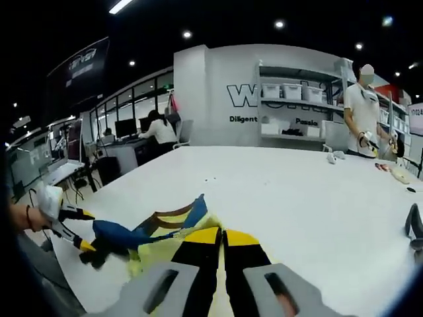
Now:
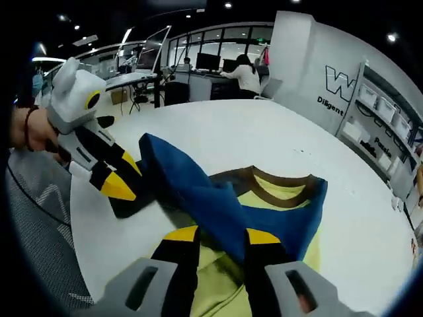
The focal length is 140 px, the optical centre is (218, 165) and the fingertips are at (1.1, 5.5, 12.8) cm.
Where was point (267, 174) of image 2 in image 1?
[166, 212]
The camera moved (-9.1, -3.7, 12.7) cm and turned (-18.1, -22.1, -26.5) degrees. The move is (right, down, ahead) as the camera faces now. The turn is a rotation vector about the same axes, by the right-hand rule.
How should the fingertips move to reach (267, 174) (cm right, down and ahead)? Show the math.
Same point in image 1: (166, 212)
Lens distortion: too large to triangulate
Depth by eye ≈ 26.5 cm
Right of the camera ≈ 9.5 cm
Down from the camera ≈ 1.8 cm
Offset = (right, down, depth) - fingertips = (9.5, 1.8, 26.5) - (1.1, 5.5, 12.8) = (8.4, -3.7, 13.7) cm
Would the fingertips close on that exact spot? no
